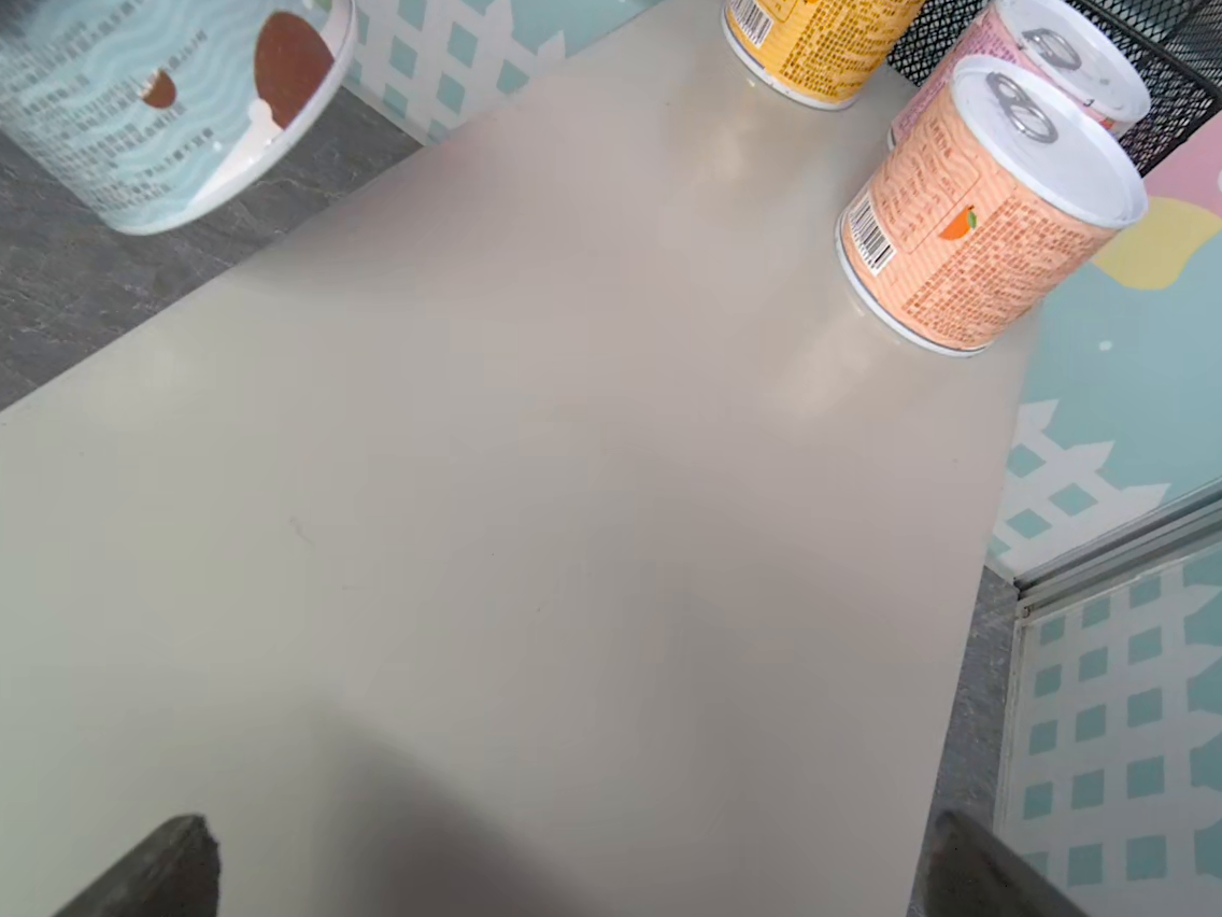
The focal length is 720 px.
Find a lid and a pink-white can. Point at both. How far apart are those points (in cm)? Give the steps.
Lid: at (1035, 129), depth ≈ 24.1 cm
Pink-white can: at (1028, 27), depth ≈ 28.4 cm
Gap in the image plane ≈ 6.1 cm
Depth gap = 28.4 − 24.1 = 4.3 cm
Distance = √(gap in the image plane² + depth gap²) = √(6.1² + 4.3²) = 7.5 cm
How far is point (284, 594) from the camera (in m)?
0.14
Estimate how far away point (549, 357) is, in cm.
20.0
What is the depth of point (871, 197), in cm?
26.2
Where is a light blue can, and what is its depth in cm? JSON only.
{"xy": [160, 44], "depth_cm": 12.7}
